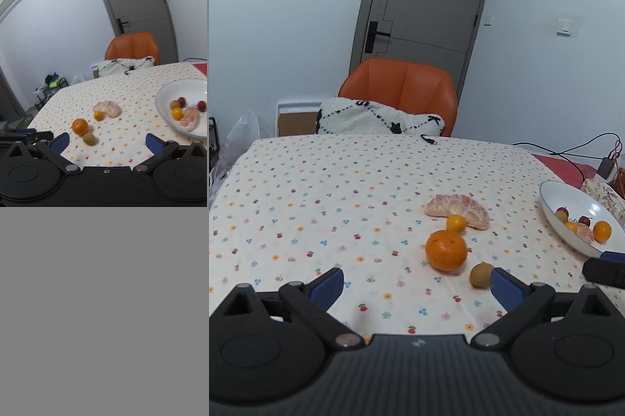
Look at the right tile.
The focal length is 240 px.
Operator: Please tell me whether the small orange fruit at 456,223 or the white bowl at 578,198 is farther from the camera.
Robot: The white bowl, I'd say.
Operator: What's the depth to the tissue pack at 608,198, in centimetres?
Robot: Close to 40.0 cm.
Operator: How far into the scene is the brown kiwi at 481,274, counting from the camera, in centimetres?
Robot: Depth: 22.1 cm.
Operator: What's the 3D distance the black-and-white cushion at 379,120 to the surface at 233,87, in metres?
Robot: Roughly 1.246 m in a straight line.
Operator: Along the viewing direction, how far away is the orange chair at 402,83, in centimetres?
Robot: 89.2 cm or so.
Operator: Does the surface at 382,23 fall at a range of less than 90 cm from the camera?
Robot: nope
